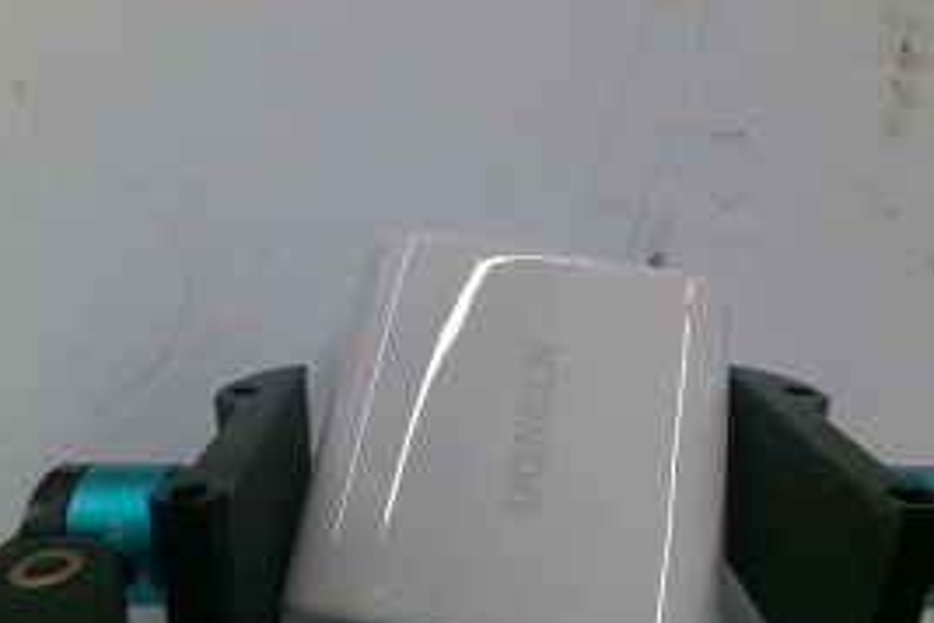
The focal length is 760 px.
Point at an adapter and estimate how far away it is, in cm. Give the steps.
Position in the image: (508, 547)
Opposite edges: (308, 499), (719, 564)
Span in the image = sqrt((719 - 308)^2 + (564 - 499)^2) = 416 px
Real span ≈ 4.2 cm
Depth = focal length * real span / span in the image = 760 * 4.2 / 416 = 7.7 cm
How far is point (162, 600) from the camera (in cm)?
6.9
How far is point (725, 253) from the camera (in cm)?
12.9
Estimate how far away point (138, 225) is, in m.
0.13
